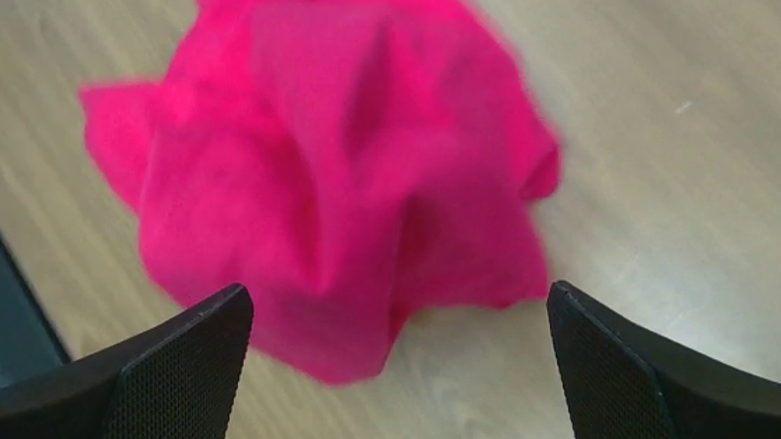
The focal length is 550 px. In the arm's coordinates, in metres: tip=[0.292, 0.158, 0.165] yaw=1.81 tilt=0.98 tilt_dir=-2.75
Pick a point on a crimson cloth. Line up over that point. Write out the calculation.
Crimson cloth: pixel (338, 150)
Going straight down, the gripper lands at: (436, 288)
Error right in the picture: about -0.018 m
Error up in the picture: about 0.041 m
Picture right, in the arm's axes = (cos(yaw), sin(yaw)) = (cos(1.81), sin(1.81)) = (-0.237, 0.972)
Picture up, in the arm's axes = (-sin(yaw), cos(yaw)) = (-0.972, -0.237)
Move = error right * picture right + error up * picture up = -0.018 * (-0.237, 0.972) + 0.041 * (-0.972, -0.237) = (-0.036, -0.027) m
Goal = tip + move = (0.292, 0.158) + (-0.036, -0.027) = (0.256, 0.131) m
Distance to move = sqrt((-0.036)^2 + (-0.027)^2) = 0.045 m
Already lined up (within 0.02 m)? 0.045 >= 0.02, so no
